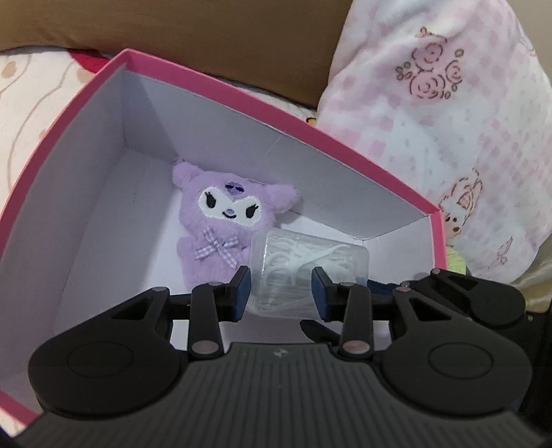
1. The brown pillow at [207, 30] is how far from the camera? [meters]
0.203 m
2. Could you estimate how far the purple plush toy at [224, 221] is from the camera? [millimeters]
185 mm
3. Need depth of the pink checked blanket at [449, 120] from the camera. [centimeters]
21.1 cm
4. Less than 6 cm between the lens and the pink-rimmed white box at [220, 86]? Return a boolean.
false
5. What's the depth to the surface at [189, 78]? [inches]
5.3 in
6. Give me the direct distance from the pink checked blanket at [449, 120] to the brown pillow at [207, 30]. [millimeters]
262 mm
